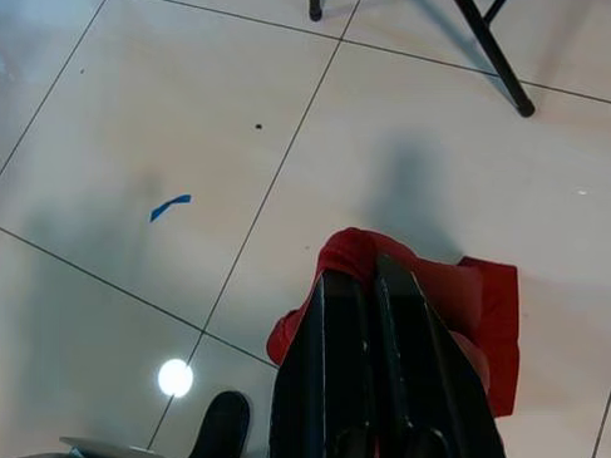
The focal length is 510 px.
Depth estimate for point (565, 94), please. (in millimeters) Number only. Answer: 748
Depth estimate for point (25, 197), please. (in millimeters) Number only. Answer: 986
Depth estimate for point (400, 49), please. (in millimeters) Number only. Answer: 851
Depth estimate for point (383, 190), please. (in millimeters) Number only. Answer: 793
